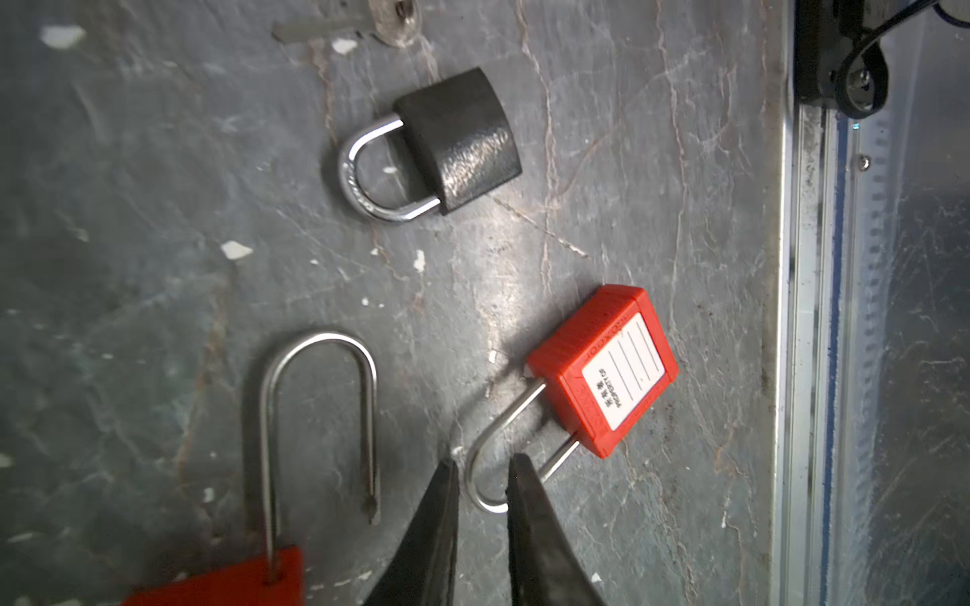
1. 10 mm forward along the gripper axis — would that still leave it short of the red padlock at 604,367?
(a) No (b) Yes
(b) Yes
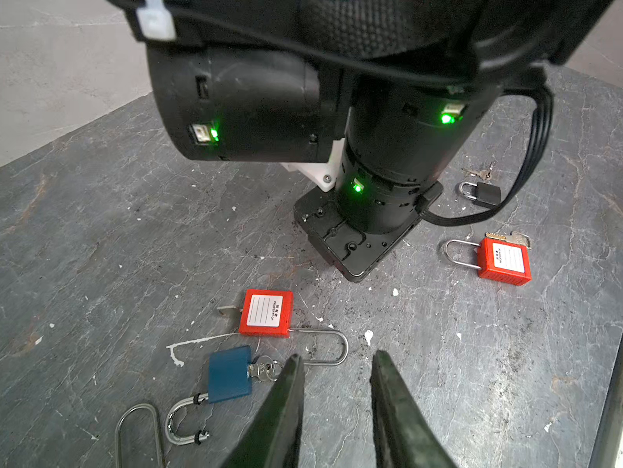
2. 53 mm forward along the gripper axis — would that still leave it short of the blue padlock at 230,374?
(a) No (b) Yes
(b) Yes
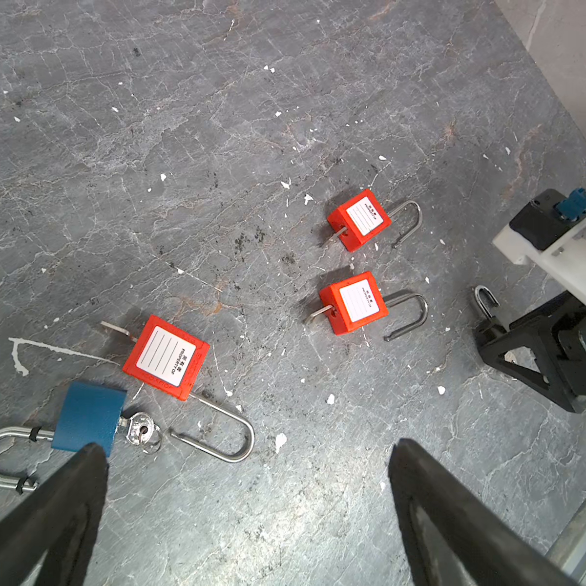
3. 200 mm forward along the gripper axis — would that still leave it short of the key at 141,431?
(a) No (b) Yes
(a) No
